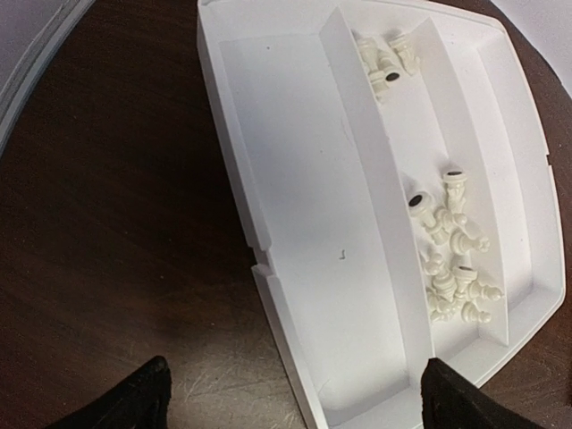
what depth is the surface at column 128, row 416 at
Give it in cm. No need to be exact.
6cm.
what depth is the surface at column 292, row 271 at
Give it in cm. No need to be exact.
17cm.
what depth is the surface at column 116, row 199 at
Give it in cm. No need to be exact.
14cm.
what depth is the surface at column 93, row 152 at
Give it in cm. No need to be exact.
14cm.
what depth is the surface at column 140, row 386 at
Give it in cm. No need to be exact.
7cm.
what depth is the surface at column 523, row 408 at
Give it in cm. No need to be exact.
25cm.
